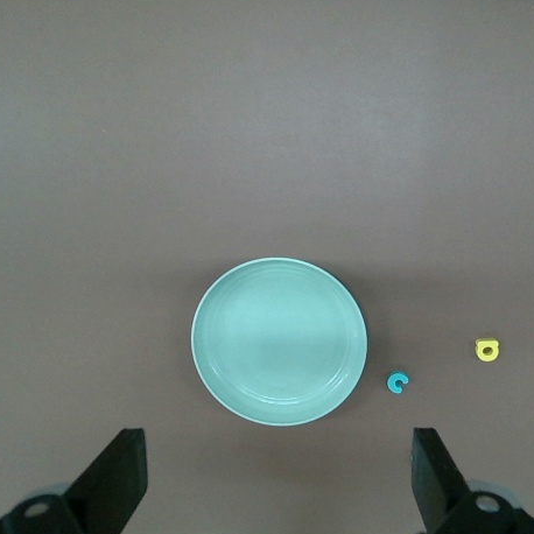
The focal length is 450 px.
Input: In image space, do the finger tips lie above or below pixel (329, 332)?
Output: The finger tips appear below pixel (329, 332) in the picture.
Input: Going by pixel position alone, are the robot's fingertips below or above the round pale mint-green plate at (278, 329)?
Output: The robot's fingertips appear below the round pale mint-green plate at (278, 329) in the photo.
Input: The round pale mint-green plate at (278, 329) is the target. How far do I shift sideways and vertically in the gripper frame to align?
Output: The gripper should go 26 mm left and 42 mm down.
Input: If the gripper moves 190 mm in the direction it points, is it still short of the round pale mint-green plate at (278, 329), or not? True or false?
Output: True
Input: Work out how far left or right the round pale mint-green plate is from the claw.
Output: Looks like 26 mm left.
